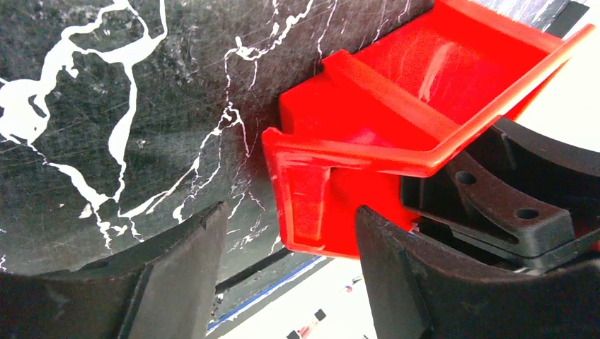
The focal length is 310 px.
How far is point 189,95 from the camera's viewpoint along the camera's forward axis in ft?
0.388

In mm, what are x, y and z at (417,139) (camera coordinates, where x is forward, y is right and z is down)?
(125, 50, -13)

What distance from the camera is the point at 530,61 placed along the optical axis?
5.95 inches

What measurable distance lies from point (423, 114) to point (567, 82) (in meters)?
0.651

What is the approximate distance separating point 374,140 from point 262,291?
295 mm

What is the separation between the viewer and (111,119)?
103 mm

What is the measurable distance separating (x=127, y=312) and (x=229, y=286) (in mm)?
245

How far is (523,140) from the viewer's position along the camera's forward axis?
0.159 m

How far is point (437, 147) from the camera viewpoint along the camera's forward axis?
0.116 m

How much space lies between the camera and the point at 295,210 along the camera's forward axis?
15.5cm

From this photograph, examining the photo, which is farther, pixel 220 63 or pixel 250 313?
pixel 250 313

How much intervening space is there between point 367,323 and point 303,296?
22.52 inches

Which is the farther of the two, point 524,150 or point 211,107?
point 524,150

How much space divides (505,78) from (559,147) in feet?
0.149

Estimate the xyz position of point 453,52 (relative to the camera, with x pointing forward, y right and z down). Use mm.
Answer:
(160, 84, -64)

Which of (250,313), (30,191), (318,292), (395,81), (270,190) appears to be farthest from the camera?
(318,292)

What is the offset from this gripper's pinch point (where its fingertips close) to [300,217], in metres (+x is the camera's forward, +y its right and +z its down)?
(0.010, 0.005, 0.006)

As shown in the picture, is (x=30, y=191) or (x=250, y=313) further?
(x=250, y=313)

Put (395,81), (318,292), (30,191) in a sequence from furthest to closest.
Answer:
(318,292) → (395,81) → (30,191)

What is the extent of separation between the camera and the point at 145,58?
0.320 feet

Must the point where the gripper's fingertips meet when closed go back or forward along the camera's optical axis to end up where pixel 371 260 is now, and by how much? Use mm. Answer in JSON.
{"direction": "back", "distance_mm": 33}

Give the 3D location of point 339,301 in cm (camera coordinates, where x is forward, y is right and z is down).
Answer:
(96.3, 14.2, 40.8)

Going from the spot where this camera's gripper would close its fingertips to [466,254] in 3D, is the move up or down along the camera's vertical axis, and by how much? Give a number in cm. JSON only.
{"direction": "down", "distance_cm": 2.6}

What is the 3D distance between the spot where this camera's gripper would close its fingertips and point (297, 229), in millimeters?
25

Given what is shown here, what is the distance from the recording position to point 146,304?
0.070 metres

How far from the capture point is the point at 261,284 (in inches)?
13.88

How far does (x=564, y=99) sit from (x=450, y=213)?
61.8 centimetres
